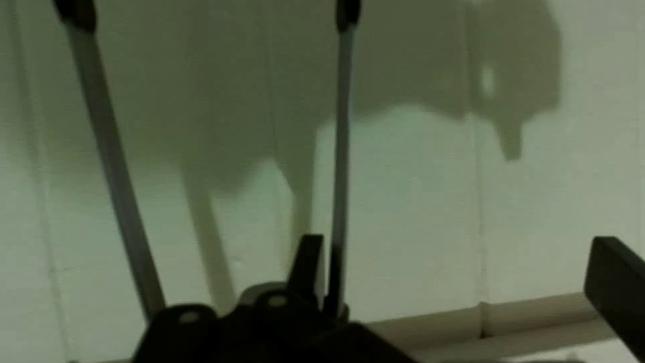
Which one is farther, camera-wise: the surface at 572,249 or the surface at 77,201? The surface at 572,249
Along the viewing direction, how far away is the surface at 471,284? 21.0 centimeters
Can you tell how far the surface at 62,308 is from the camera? 18.9 centimeters
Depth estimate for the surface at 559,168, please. 20.9 centimeters
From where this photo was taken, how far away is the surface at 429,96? 19.8 centimeters
